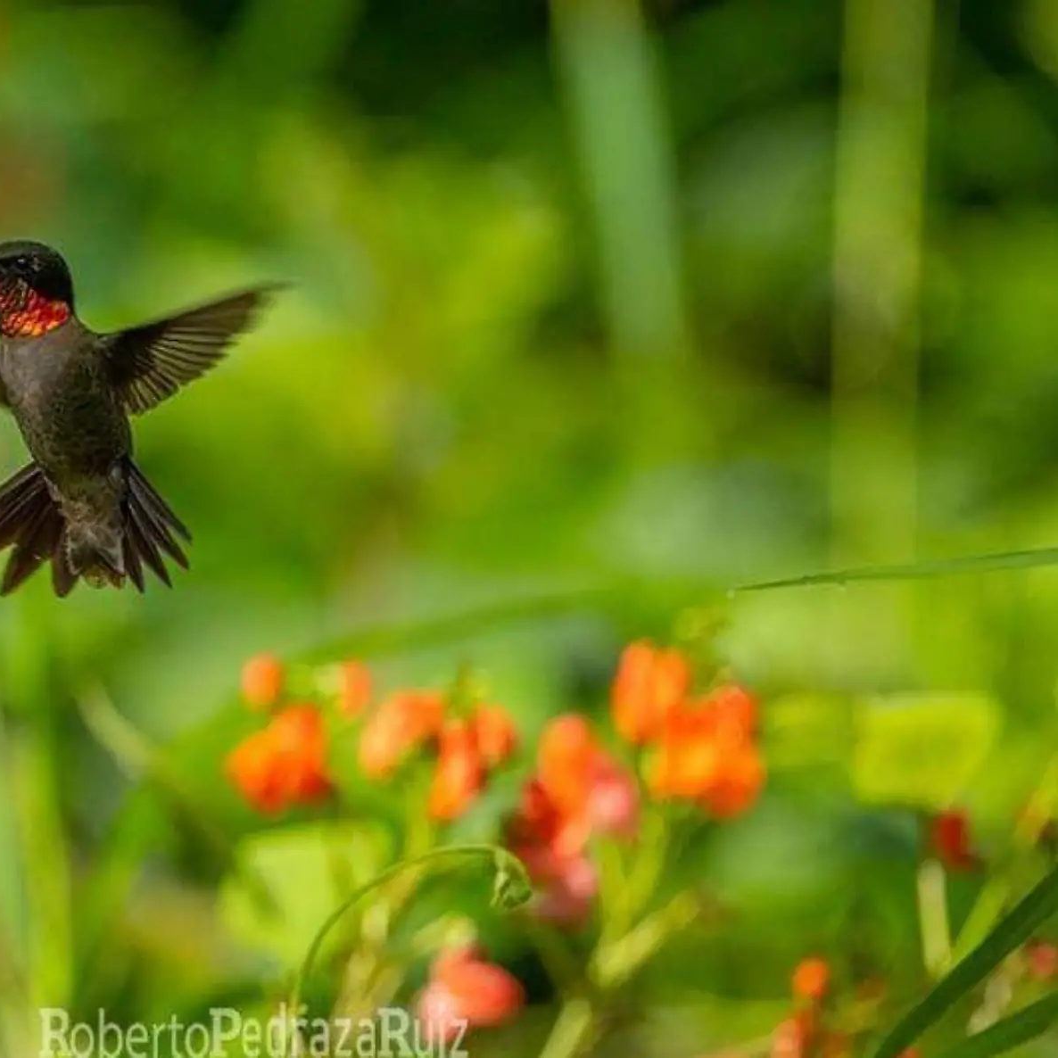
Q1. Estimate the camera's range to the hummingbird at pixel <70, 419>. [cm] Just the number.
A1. 85.4

